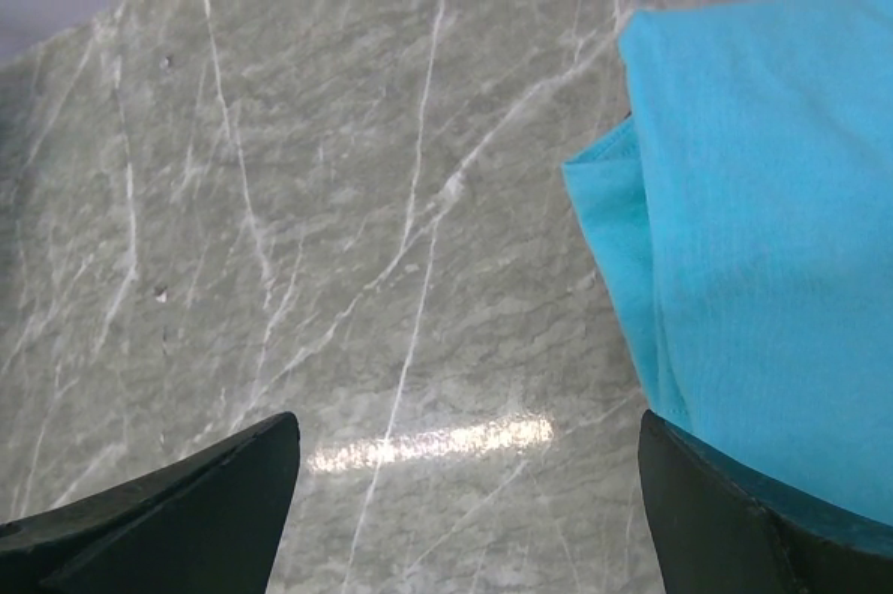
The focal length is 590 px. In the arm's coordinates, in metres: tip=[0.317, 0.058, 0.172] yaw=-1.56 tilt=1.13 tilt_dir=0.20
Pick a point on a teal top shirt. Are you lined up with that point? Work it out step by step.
Teal top shirt: pixel (803, 254)
Spot straight below the gripper: (597, 460)
Error right in the picture ≈ 0.090 m
Error up in the picture ≈ 0.060 m
Picture right, in the arm's axes = (cos(yaw), sin(yaw)) = (cos(-1.56), sin(-1.56)) = (0.011, -1.000)
Picture up, in the arm's axes = (-sin(yaw), cos(yaw)) = (1.000, 0.011)
Move = error right × picture right + error up × picture up = 0.090 × (0.011, -1.000) + 0.060 × (1.000, 0.011) = (0.061, -0.089) m
Goal = tip + move = (0.317, 0.058) + (0.061, -0.089) = (0.378, -0.031) m
Length of the move = √(0.061² + (-0.089)²) = 0.108 m
Lined up (within 0.02 m)? 0.108 ≥ 0.02, so no
